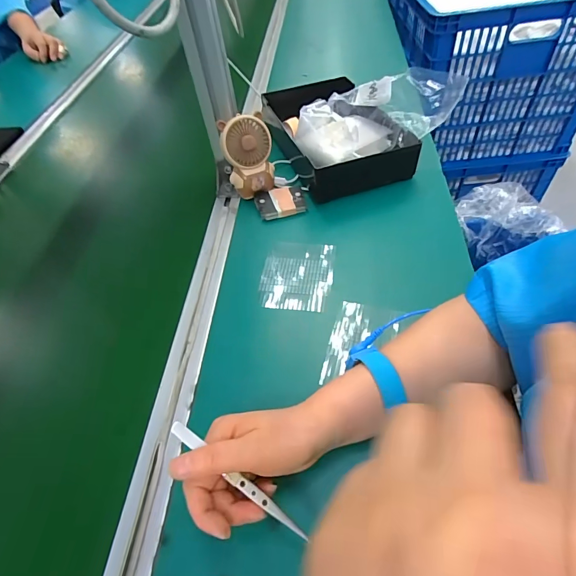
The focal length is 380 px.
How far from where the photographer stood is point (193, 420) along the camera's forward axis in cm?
36.0

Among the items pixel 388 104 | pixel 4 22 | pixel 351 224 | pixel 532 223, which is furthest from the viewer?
pixel 4 22

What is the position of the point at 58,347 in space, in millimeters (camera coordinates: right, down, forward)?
(-421, 110, 697)

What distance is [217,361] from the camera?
39.9 cm

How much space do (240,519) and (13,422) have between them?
0.569 m

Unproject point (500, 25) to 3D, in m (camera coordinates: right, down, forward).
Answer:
(0.470, -0.582, 0.841)

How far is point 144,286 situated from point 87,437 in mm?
291

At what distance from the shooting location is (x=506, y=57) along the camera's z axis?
89.7 cm

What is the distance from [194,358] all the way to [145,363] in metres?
0.404

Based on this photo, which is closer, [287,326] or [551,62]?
[287,326]

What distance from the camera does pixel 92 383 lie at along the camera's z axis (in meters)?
0.708

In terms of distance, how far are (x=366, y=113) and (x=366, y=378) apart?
46.0 cm

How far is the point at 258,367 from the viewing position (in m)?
0.397

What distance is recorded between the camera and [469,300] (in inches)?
13.33

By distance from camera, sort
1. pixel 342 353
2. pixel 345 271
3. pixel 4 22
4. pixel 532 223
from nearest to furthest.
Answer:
1. pixel 342 353
2. pixel 345 271
3. pixel 532 223
4. pixel 4 22

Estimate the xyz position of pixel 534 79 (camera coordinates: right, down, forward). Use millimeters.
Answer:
(612, -517, 941)

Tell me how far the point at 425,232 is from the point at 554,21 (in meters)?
0.779

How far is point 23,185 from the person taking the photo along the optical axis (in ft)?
2.228

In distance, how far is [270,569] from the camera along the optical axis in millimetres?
284

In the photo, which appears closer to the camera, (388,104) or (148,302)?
(388,104)

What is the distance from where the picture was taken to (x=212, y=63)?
477 millimetres

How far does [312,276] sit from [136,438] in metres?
0.496

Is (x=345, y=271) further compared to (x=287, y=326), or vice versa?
(x=345, y=271)
